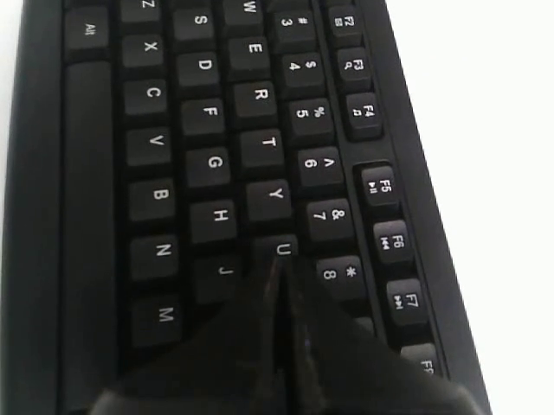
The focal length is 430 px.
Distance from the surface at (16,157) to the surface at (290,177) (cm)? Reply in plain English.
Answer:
Measured point to point, the surface at (290,177) and the surface at (16,157) are 9.3 centimetres apart.
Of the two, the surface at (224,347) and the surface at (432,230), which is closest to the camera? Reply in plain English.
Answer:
Weighing the surface at (224,347) against the surface at (432,230) for camera distance, the nearer is the surface at (224,347).
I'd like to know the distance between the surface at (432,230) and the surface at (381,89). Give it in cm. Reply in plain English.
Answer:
From the surface at (432,230) to the surface at (381,89) it is 5.4 centimetres.
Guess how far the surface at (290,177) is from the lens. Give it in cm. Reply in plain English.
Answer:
The surface at (290,177) lies at roughly 14.4 centimetres from the camera.
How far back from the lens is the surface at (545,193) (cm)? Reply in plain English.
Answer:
The surface at (545,193) lies at roughly 16.2 centimetres from the camera.
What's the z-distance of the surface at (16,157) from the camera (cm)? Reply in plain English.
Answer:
Looking through the camera, the surface at (16,157) is about 14.6 centimetres away.
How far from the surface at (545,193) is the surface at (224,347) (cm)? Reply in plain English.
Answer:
distance from the surface at (224,347) to the surface at (545,193) is roughly 14.5 centimetres
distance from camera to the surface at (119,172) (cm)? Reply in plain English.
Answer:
In this image, the depth of the surface at (119,172) is roughly 14.1 centimetres.
